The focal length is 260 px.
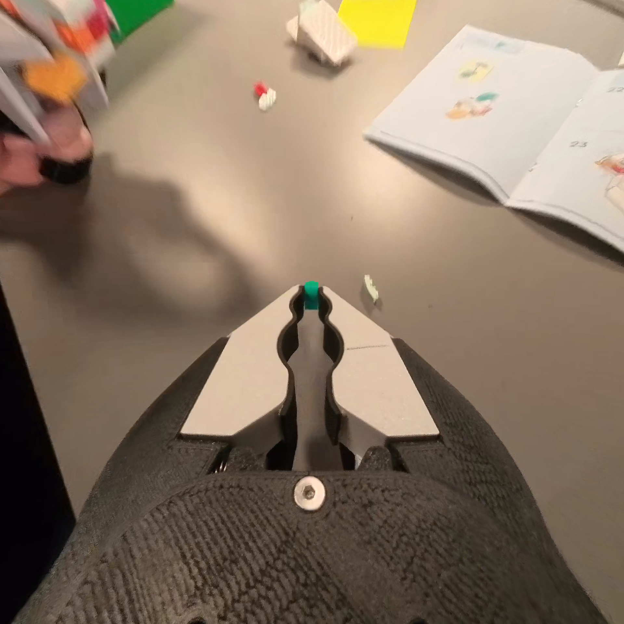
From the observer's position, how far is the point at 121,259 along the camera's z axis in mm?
199

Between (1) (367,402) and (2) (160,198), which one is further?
(2) (160,198)

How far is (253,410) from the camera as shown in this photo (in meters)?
0.07

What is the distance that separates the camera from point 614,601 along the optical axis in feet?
0.39

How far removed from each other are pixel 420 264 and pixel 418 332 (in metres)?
0.05

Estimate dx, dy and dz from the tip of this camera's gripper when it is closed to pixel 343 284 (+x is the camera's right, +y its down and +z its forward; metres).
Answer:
(0.022, -0.006, 0.026)

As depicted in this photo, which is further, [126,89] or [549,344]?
[126,89]

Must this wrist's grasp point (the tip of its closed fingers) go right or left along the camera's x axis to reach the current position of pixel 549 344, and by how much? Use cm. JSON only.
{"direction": "right", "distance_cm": 14.2}

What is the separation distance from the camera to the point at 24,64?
115mm

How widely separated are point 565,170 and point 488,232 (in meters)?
0.07

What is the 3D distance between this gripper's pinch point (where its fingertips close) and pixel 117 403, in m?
0.14

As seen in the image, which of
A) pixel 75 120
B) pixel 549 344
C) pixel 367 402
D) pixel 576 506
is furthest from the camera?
pixel 75 120

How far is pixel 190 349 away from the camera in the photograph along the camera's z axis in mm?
172

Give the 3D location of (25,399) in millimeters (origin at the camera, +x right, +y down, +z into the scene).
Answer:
(-197, 60, 180)

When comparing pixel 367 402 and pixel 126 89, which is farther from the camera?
pixel 126 89

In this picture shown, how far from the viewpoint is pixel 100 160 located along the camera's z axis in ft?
0.77

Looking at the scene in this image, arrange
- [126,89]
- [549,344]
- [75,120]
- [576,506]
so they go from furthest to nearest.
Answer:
[126,89] → [75,120] → [549,344] → [576,506]

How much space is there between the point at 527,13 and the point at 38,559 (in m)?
0.63

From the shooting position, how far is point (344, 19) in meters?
0.28

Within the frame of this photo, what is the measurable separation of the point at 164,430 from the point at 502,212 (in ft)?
0.77

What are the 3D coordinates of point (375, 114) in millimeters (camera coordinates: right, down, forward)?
(55, -172, 229)

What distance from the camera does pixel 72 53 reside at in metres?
0.11

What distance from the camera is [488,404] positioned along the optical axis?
14.8cm

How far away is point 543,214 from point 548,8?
257mm

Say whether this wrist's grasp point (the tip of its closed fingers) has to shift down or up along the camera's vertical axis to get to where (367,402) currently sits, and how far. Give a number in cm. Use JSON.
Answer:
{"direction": "down", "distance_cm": 3.8}

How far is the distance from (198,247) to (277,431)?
0.17 meters

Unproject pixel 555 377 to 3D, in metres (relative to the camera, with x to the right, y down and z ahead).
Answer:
(0.140, 0.037, 0.150)
